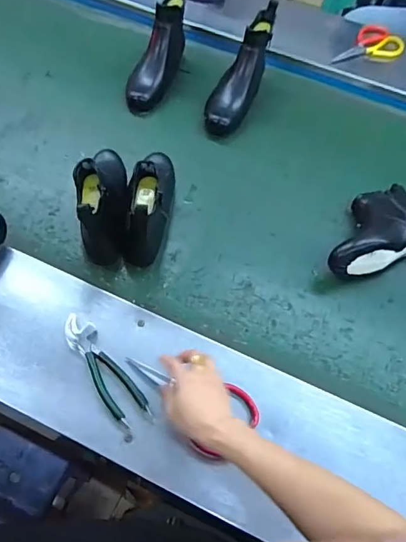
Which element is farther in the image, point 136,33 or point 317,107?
point 136,33

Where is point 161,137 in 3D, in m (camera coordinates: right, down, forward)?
(-0.092, -0.270, 0.971)

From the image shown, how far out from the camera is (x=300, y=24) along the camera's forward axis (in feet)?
4.025

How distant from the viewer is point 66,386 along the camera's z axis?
602mm

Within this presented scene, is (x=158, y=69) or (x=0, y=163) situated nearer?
(x=0, y=163)

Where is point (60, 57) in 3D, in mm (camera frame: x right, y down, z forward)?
(-339, -487, 1093)

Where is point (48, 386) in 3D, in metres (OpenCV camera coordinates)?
(-0.226, 0.168, 0.599)

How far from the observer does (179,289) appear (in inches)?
30.01

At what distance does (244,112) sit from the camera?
101.1cm

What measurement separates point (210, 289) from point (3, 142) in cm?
53.3

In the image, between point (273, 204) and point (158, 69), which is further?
point (158, 69)

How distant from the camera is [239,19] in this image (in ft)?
4.242

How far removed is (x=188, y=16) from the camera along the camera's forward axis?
1291 millimetres

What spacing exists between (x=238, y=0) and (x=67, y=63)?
0.488 metres

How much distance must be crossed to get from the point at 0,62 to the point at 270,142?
0.651 meters

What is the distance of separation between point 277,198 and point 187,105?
305mm

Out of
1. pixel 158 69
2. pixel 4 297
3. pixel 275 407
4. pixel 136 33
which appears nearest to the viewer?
pixel 275 407

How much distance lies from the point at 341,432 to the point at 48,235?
1.922 feet

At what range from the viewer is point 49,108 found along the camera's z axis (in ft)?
3.215

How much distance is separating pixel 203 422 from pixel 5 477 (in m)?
0.772

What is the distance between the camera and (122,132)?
3.169 feet

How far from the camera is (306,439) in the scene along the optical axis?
585mm

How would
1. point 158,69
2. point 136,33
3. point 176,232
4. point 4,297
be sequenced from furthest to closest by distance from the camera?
point 136,33
point 158,69
point 176,232
point 4,297
